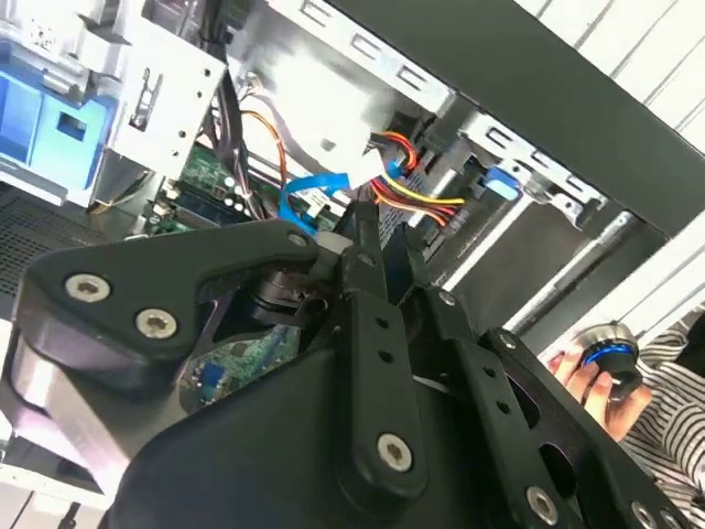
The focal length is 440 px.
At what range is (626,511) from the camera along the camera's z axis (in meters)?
0.07

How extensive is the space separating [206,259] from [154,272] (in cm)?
1.2

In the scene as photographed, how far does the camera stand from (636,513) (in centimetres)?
7.6

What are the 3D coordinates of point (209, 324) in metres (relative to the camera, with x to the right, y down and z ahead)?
(-0.031, 0.014, 0.095)

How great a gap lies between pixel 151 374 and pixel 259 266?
0.04 meters

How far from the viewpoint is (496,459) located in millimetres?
70

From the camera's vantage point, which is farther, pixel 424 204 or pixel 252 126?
pixel 252 126

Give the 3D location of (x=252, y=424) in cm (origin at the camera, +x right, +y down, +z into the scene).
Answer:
(-1.4, 2.4, 6.5)

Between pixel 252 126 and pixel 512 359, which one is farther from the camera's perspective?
pixel 252 126

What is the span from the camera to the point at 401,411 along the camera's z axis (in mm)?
70

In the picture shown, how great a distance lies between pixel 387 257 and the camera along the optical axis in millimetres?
152

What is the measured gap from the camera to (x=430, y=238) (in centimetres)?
23.6

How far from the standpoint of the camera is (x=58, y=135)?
0.19m

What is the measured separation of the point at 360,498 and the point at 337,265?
70mm

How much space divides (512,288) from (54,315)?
0.863 feet

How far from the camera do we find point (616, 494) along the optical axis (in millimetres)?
78

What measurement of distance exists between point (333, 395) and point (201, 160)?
31.9cm

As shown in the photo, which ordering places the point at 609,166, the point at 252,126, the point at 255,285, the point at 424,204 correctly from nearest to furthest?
the point at 255,285 < the point at 609,166 < the point at 424,204 < the point at 252,126

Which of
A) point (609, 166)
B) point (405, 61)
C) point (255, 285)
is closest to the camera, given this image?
point (255, 285)

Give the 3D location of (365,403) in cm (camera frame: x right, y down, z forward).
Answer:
(0.2, 2.2, 6.8)

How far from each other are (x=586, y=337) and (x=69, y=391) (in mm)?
509

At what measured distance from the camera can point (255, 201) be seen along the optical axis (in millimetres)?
304

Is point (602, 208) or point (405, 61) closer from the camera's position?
point (405, 61)
